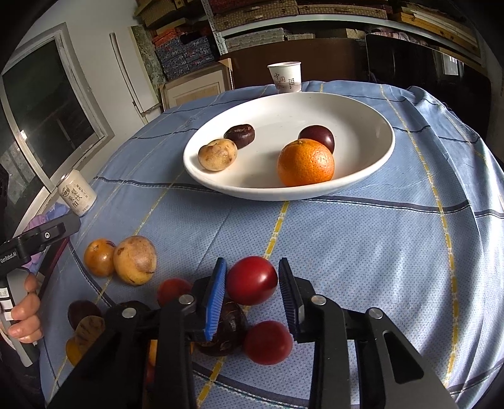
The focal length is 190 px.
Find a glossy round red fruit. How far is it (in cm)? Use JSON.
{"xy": [252, 279], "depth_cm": 10.6}
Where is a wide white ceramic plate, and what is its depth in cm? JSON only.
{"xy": [372, 164], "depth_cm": 14.0}
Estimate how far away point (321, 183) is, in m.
0.13
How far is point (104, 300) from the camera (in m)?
0.15
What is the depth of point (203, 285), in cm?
9.2
